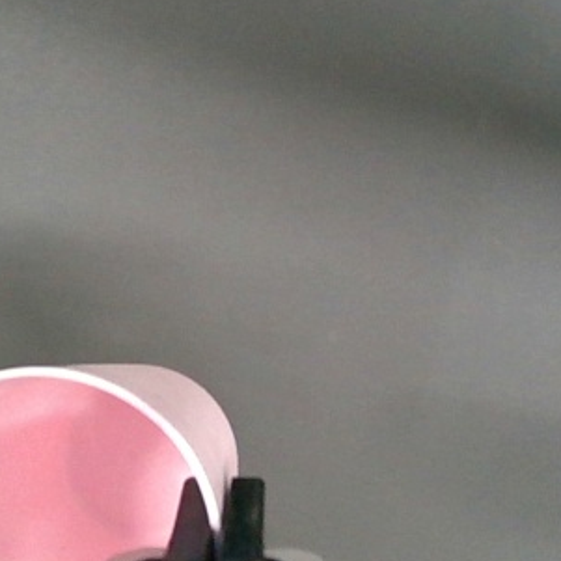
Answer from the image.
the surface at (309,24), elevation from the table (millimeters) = 0
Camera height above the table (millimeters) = 456
